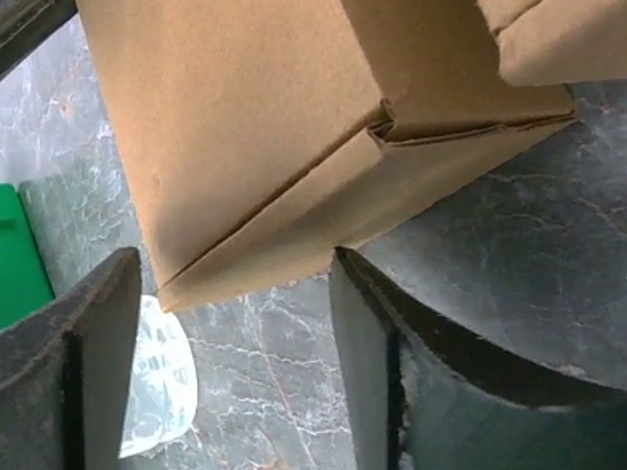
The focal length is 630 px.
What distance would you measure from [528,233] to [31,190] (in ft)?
1.275

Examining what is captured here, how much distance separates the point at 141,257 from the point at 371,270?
7.10 inches

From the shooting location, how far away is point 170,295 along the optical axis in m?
0.152

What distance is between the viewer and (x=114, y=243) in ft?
1.036

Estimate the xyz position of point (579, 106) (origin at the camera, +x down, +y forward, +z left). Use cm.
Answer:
(-2.4, 12.1, -4.9)

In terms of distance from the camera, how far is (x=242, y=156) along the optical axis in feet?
0.388

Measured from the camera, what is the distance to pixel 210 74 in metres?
0.122

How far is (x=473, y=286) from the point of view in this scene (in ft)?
0.481

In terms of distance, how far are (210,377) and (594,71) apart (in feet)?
0.673

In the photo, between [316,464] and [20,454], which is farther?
[316,464]

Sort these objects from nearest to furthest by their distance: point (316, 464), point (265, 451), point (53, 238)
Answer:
1. point (316, 464)
2. point (265, 451)
3. point (53, 238)

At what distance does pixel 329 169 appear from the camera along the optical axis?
0.103 meters

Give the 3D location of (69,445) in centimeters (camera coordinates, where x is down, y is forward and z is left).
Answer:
(3.1, 9.2, 3.6)

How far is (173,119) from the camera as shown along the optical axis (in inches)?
5.37

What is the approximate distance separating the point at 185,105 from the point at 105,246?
0.215 meters

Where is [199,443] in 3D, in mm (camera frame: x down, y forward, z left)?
(89, 271, 49)

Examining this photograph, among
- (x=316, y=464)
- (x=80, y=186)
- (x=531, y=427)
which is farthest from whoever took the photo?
(x=80, y=186)

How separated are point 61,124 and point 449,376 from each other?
1.104 feet

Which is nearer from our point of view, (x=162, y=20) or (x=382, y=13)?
(x=382, y=13)

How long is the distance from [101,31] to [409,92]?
0.102 m

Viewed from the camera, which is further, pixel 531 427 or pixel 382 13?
pixel 382 13

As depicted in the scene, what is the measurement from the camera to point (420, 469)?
0.288ft

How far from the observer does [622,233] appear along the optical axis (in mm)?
119
